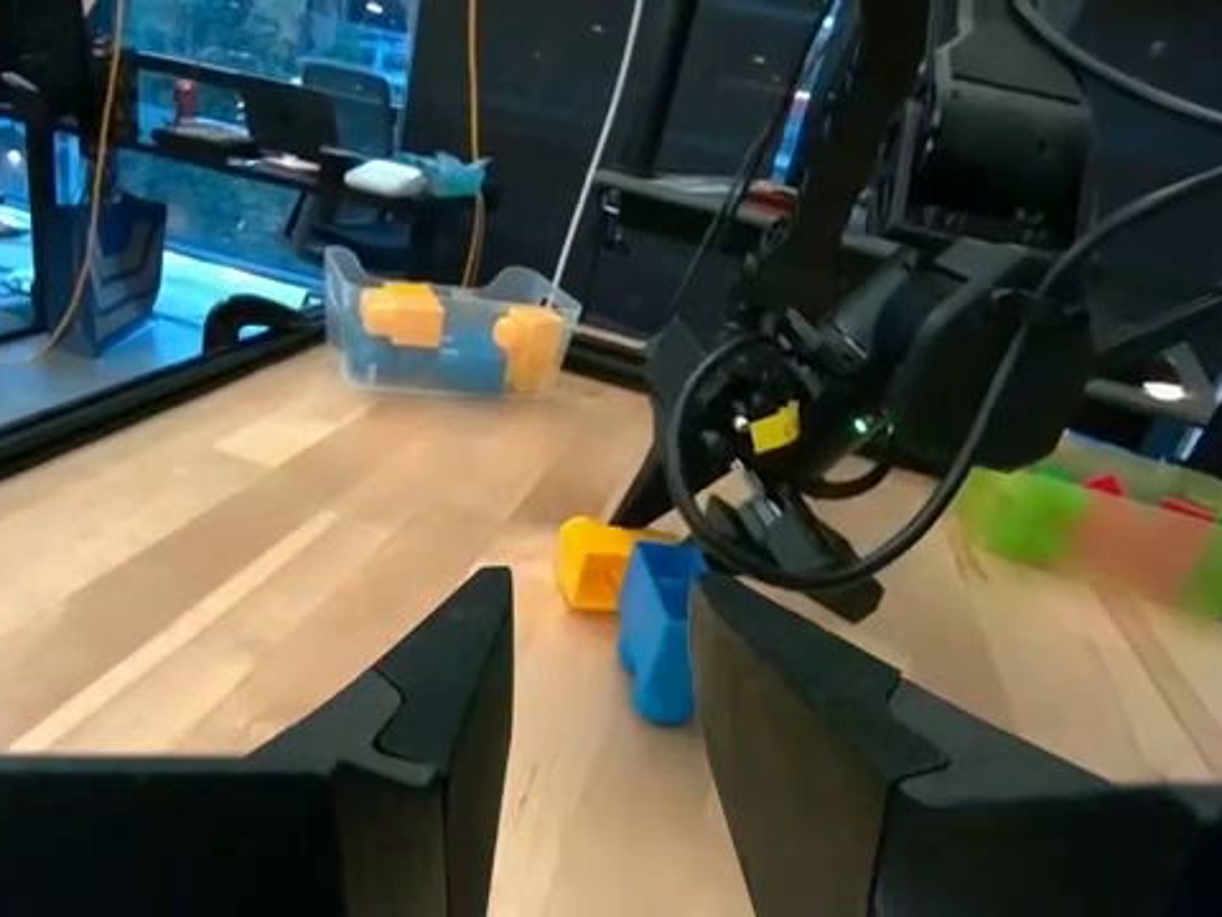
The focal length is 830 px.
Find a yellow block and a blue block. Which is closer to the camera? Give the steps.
Yellow block: at (400, 306), depth ≈ 61.4 cm
Blue block: at (665, 564), depth ≈ 38.2 cm
Comparison: 38.2 < 61.4
Closer: blue block
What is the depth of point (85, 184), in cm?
259.1
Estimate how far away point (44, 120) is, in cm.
214.7
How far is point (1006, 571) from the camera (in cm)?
56.5
